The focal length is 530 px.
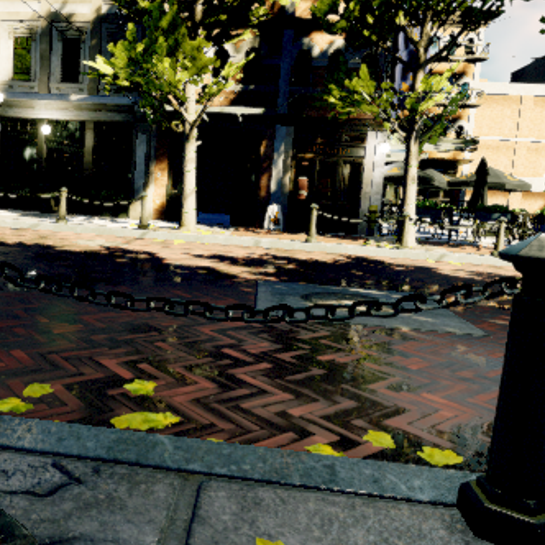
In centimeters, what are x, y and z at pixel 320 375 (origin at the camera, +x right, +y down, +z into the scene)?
(28, 64, 342)

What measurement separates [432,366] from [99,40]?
49.8ft

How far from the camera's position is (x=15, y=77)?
1549cm

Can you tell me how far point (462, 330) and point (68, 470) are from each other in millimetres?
4092

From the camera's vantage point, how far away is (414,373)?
3.67m

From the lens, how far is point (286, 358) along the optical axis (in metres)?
3.68

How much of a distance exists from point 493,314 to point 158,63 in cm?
787

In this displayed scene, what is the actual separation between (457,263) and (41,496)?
10931 millimetres

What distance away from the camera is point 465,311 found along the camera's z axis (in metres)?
6.16

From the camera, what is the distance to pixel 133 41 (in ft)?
35.2

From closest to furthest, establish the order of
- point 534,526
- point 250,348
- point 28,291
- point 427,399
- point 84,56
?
point 534,526 → point 427,399 → point 250,348 → point 28,291 → point 84,56

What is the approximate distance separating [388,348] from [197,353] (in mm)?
1528

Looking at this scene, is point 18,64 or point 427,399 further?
point 18,64

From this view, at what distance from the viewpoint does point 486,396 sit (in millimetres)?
3371

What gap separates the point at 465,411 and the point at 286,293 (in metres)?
3.23

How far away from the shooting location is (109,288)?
552 centimetres

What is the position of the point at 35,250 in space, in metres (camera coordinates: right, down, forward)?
(-3.84, -0.36, 8.00)

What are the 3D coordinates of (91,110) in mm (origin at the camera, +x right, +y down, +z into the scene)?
(-5665, -5043, 15459)

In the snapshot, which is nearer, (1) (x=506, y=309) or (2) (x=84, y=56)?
(1) (x=506, y=309)

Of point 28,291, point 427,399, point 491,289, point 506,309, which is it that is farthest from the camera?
point 491,289

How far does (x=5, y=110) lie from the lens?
605 inches

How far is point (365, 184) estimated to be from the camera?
16.5 metres

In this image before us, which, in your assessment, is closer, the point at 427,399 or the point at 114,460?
the point at 114,460
